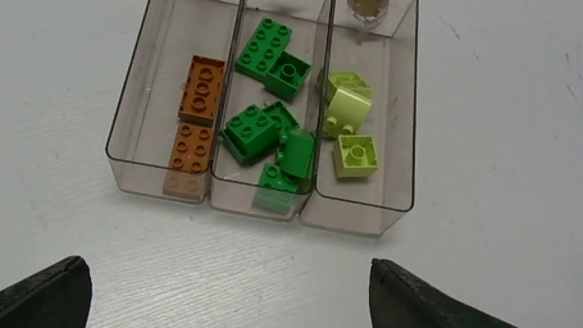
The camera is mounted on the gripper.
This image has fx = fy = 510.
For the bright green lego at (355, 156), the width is 3.7 centimetres.
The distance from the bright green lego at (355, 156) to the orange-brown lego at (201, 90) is 15.1 centimetres.
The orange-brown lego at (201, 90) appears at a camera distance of 45.9 centimetres.
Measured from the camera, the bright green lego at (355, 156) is 43.4 centimetres away.
